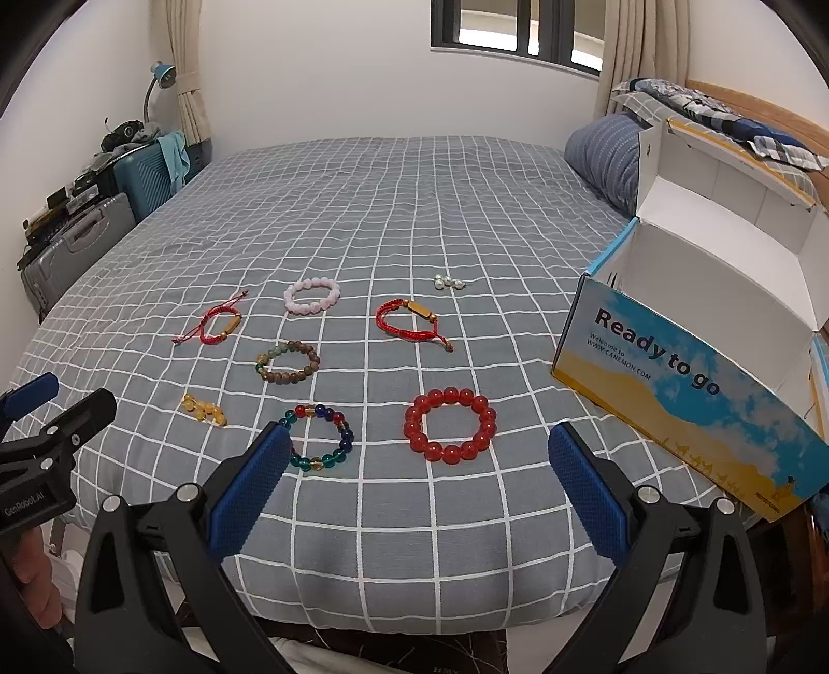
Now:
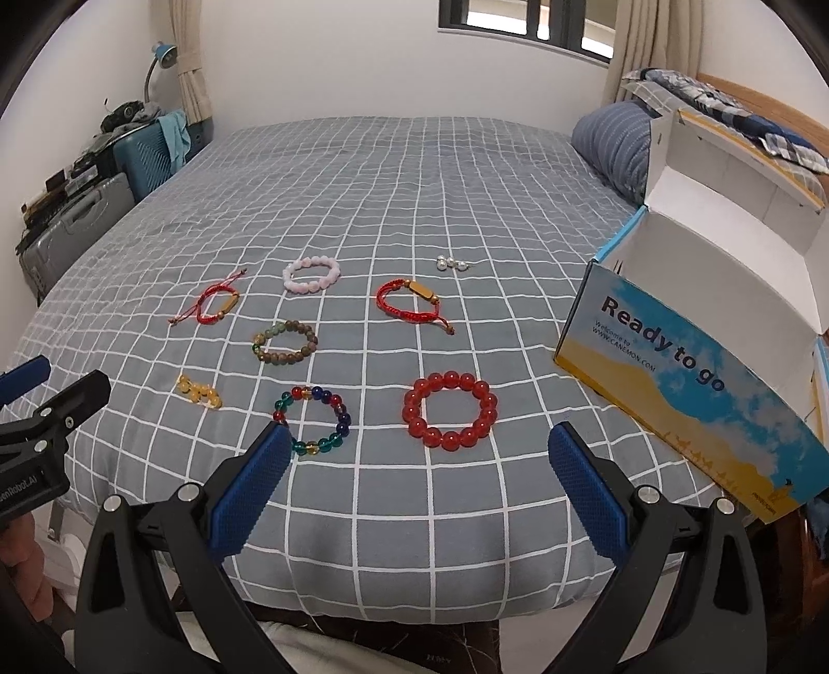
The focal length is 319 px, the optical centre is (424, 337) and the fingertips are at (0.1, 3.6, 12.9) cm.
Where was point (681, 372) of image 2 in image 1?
[676, 378]
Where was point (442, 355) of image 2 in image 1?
[441, 372]
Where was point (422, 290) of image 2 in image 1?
[420, 309]
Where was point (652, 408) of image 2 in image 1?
[649, 416]
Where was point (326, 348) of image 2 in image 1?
[328, 367]
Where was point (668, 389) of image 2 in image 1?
[664, 396]
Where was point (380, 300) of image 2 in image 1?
[380, 320]
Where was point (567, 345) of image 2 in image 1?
[563, 358]
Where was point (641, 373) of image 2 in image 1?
[636, 381]
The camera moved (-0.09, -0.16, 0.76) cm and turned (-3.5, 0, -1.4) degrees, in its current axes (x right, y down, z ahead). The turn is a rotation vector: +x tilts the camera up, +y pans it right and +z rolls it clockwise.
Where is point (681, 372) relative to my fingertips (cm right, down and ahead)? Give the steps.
In image 1: (676, 378)
Lens distortion: too large to triangulate
Depth ≈ 18.8 cm
Right of the camera ≈ 20.0 cm
Down from the camera ≈ 2.7 cm
Offset = (right, down, depth) − fingertips = (20.0, 2.7, 18.8) − (0.1, 3.6, 12.9) = (19.9, -0.9, 5.9) cm
Between the fingers? no
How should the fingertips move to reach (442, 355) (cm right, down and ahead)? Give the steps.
In image 1: (441, 372)
Lens distortion: small
With the camera's turn undone = (441, 372) rotated by (3.5, 0, 1.4) degrees = (440, 353)
Parallax in x = 440 − 442 = -2 px, too small to triangulate
Depth ≈ 28.5 cm
Right of the camera = (x − centre x) × depth / focal length = (442 − 424) × 28.5 / 319 = 1.6 cm
Down from the camera = (y − centre y) × depth / focal length = (355 − 337) × 28.5 / 319 = 1.6 cm
Offset = (right, down, depth) − fingertips = (1.6, 1.6, 28.5) − (0.1, 3.6, 12.9) = (1.5, -2.0, 15.6) cm
Between the fingers? no
